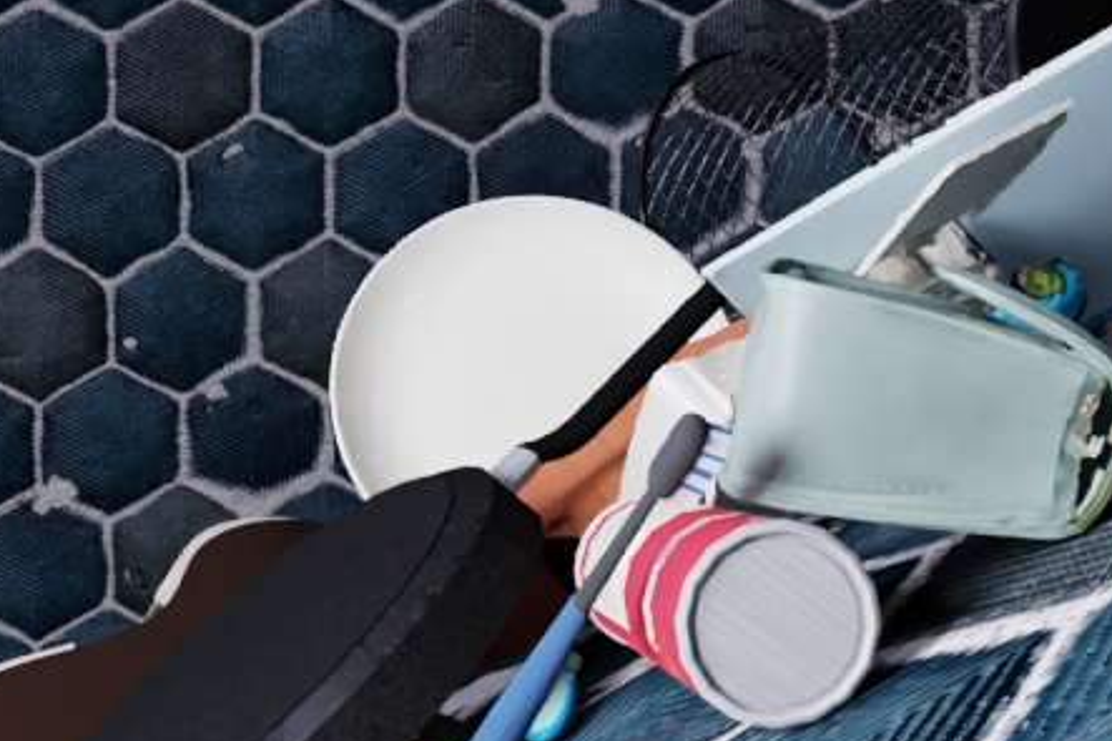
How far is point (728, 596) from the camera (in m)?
0.631
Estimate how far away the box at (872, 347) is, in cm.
77.3
